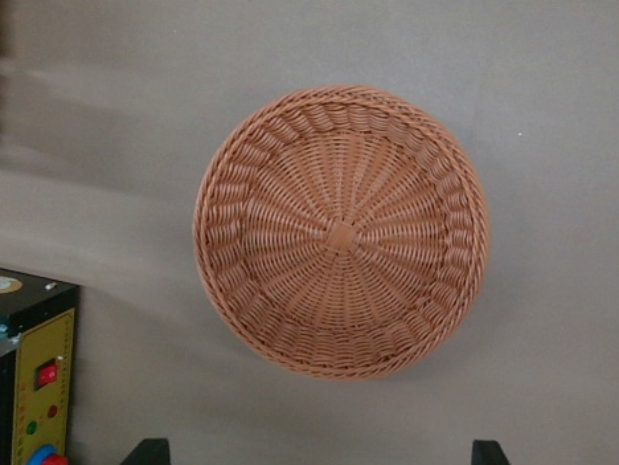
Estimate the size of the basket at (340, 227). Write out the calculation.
Actual size ≈ 29.0 cm
Opposite edges: (193, 232), (487, 232)
Apparent size = 487 − 193 = 294 px
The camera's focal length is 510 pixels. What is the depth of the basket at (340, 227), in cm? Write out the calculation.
Distance = focal length × actual size ÷ apparent size = 510 × 29.0 ÷ 294 = 50.3 cm
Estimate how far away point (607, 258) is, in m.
0.558
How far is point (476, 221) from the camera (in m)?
0.495
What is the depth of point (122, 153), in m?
0.549
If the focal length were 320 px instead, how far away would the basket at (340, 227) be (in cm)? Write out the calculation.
Distance = focal length × actual size ÷ apparent size = 320 × 29.0 ÷ 294 = 31.6 cm
